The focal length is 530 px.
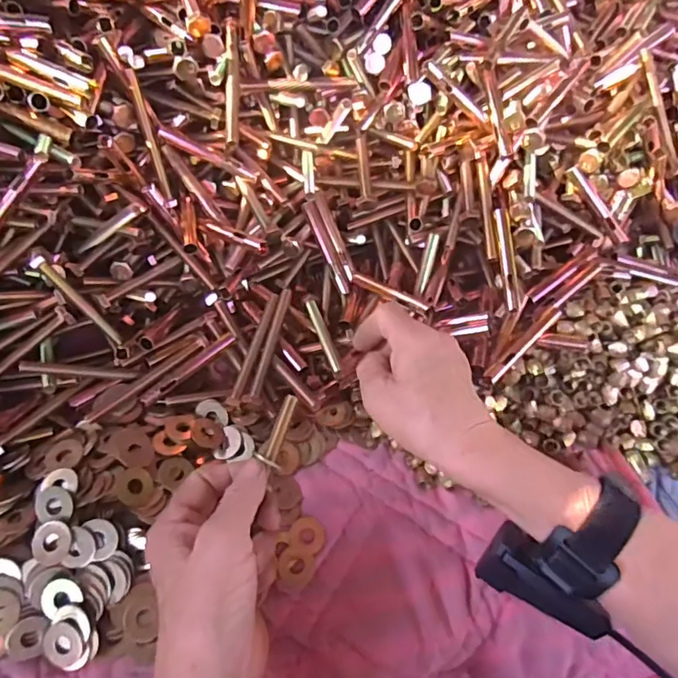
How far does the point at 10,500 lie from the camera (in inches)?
13.11

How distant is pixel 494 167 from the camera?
446 mm

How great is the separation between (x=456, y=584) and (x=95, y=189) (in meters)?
0.400

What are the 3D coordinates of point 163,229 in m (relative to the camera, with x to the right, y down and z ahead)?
(-0.147, -0.091, 0.434)

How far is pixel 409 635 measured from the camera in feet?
1.078

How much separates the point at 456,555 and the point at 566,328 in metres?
0.193

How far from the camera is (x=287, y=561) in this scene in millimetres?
344

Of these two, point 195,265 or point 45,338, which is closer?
point 45,338

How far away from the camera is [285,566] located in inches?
13.44

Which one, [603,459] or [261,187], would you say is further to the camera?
[261,187]

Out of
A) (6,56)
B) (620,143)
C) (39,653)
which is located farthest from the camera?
(620,143)

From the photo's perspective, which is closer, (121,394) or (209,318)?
(121,394)

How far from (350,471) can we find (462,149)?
280 mm

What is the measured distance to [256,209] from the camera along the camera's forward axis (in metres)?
0.434

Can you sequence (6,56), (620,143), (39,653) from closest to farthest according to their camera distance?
1. (39,653)
2. (6,56)
3. (620,143)

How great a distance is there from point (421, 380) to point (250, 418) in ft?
0.490

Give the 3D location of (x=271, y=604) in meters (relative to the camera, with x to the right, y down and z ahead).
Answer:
(-0.042, 0.165, 0.328)

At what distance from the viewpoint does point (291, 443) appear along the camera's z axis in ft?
1.287

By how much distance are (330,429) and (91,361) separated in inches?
7.85

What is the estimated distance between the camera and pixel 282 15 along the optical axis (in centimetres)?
41.9

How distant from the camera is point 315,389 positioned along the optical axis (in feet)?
1.375

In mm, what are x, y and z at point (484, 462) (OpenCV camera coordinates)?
(82, 70, 302)

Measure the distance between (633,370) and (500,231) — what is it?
0.151m
